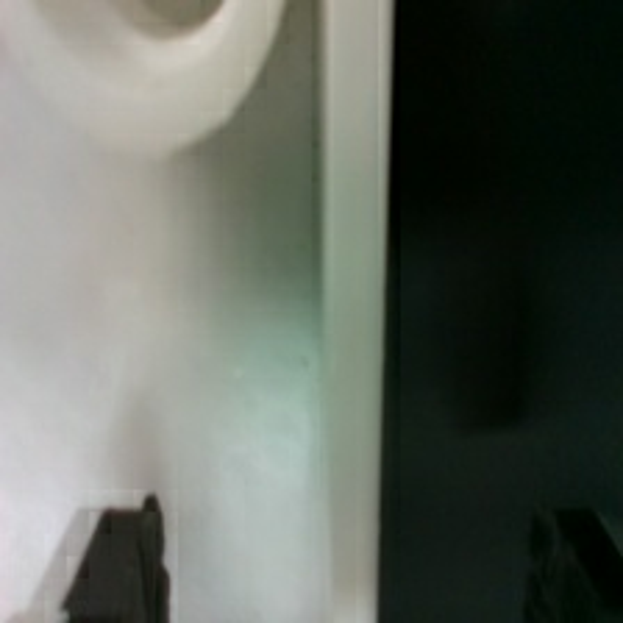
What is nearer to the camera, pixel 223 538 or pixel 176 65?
pixel 176 65

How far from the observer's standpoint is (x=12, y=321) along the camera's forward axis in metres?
0.081

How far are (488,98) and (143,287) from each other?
6.6cm

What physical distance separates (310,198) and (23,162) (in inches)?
1.91

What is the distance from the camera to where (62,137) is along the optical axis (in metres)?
0.074

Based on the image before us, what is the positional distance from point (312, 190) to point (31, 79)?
4.7 centimetres

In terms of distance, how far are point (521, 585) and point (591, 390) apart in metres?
0.032

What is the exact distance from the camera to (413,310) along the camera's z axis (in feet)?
0.290

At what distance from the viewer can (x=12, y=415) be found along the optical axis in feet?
0.279

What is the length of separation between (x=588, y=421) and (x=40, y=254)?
0.113m

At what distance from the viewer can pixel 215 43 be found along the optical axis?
0.071m

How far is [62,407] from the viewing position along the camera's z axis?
86 millimetres

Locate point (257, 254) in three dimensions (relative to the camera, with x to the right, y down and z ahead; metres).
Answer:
(-0.011, -0.005, 0.082)

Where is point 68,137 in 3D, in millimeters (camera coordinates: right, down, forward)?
(-42, -16, 74)

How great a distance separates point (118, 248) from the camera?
0.263ft

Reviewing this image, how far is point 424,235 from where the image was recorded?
0.278ft

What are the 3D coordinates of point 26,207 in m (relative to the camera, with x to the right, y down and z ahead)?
(-0.050, -0.010, 0.076)

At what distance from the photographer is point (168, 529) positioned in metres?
0.095

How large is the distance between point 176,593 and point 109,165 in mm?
55

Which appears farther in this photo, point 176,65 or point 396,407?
point 396,407
